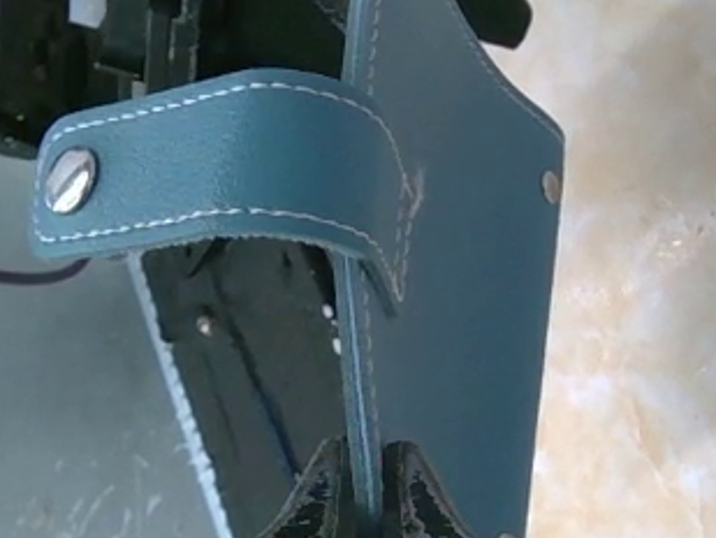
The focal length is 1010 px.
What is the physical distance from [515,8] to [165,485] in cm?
34.0

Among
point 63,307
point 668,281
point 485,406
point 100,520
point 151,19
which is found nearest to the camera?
point 485,406

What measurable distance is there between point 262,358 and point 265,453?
0.148 feet

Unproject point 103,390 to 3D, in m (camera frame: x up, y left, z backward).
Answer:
(-0.072, 0.150, -0.597)

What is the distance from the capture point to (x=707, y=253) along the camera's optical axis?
0.312 metres

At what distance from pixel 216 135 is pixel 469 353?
0.071 metres

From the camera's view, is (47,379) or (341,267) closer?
(341,267)

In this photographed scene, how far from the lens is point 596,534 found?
1.091 feet

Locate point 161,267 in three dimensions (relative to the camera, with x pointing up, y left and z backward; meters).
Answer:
(0.000, 0.107, -0.557)

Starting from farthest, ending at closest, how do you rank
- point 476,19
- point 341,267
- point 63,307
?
point 63,307 > point 476,19 > point 341,267

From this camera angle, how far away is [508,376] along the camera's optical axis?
0.618 ft

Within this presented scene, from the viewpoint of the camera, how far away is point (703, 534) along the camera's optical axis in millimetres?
303

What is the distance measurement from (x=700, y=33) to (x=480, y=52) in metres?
0.172

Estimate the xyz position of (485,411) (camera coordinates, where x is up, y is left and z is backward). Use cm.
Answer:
(-2.6, -2.3, -17.8)

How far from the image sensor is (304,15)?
0.214 m

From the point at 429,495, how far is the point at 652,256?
0.231 meters

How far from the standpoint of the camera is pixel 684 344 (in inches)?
12.41

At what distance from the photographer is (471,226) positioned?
0.175m

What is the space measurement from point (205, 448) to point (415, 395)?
0.373 metres

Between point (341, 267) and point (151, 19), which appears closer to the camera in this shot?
point (341, 267)

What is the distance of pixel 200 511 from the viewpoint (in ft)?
1.663

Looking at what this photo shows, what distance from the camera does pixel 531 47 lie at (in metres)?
0.378
